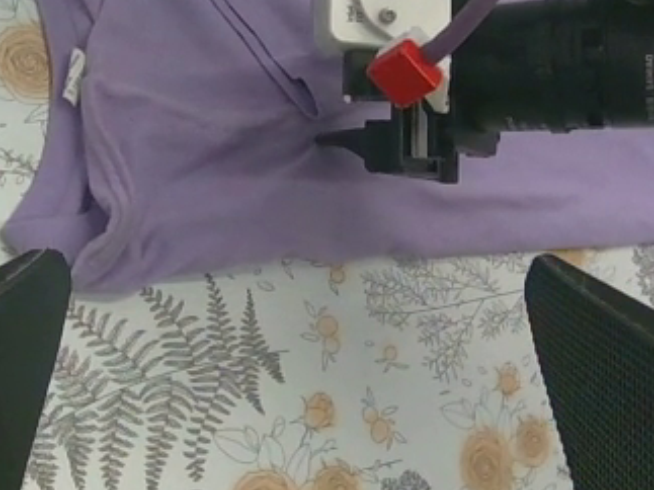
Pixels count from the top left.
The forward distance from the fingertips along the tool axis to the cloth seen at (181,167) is 17.1 cm.
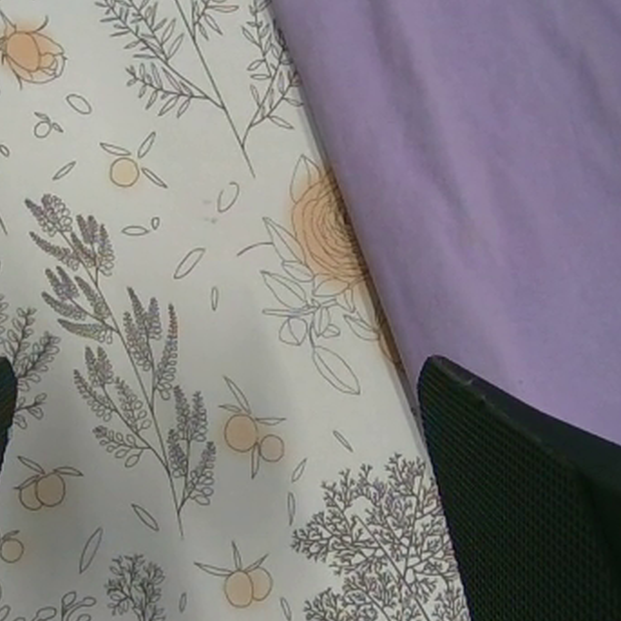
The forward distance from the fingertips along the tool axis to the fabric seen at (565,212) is 9.2 cm.
